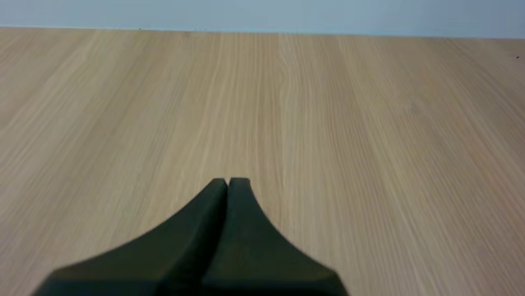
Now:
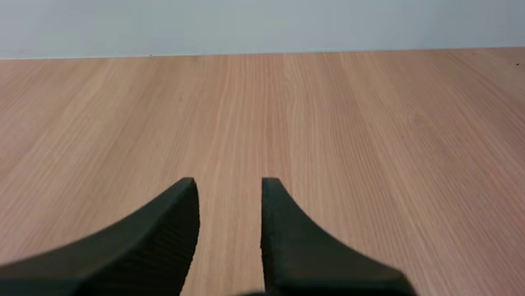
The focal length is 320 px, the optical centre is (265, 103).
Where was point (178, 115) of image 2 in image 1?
[167, 94]
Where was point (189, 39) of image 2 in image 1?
[181, 13]
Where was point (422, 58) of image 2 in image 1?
[422, 45]
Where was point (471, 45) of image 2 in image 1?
[473, 35]
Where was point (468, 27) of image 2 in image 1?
[471, 16]
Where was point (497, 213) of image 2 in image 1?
[490, 210]
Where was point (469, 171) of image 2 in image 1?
[464, 166]
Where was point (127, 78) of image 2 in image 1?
[113, 52]
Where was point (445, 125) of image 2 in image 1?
[442, 117]
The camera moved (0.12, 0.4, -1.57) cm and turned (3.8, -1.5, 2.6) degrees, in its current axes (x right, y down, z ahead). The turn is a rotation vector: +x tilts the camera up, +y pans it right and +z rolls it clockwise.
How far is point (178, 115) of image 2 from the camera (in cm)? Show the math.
Same point in image 1: (167, 94)
Lens distortion: small
With the camera's turn undone = (167, 94) rotated by (-3.8, 1.5, -2.6) degrees = (176, 119)
Disparity in y = 119 - 115 = 4 px, too small to triangulate
Depth ≈ 36.9 cm
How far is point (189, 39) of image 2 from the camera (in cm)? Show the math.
Same point in image 1: (181, 13)
Lens distortion: small
With the camera's turn undone = (181, 13) rotated by (-3.8, 1.5, -2.6) degrees = (188, 40)
Disparity in x = 188 - 189 = -1 px, too small to triangulate
Depth ≈ 47.8 cm
